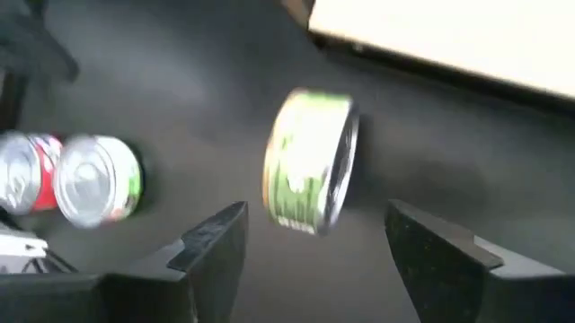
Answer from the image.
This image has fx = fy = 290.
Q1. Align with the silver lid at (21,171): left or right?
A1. Left for the silver lid at (21,171).

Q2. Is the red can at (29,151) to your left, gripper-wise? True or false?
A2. True

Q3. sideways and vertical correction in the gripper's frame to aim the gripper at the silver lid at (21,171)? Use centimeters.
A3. Move 29.5 cm left and 5.9 cm down.

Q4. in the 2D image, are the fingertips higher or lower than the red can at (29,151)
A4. In the 2D image, the fingertips appear lower than the red can at (29,151).

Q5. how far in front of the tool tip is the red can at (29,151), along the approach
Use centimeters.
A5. Around 18.9 cm forward.

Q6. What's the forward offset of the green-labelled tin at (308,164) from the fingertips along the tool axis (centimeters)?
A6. Roughly 4.6 cm ahead of the tips.

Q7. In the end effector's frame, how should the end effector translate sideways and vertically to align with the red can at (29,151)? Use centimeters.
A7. Move the gripper 28.4 cm left and 3.8 cm down.

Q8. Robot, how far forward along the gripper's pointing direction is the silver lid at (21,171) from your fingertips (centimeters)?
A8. 18.4 cm ahead.

